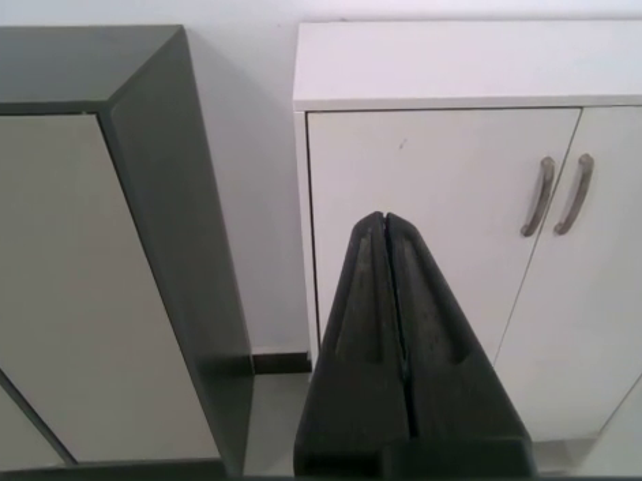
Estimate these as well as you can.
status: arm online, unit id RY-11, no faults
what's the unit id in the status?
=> it's RY-11
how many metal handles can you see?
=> two handles
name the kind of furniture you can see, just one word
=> cabinets
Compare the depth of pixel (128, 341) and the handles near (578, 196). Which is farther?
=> Pixel (128, 341) is the more distant one.
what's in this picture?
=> a closed black gripper points toward a white cabinet with two metal handles, with a grey cabinet standing off to the left.
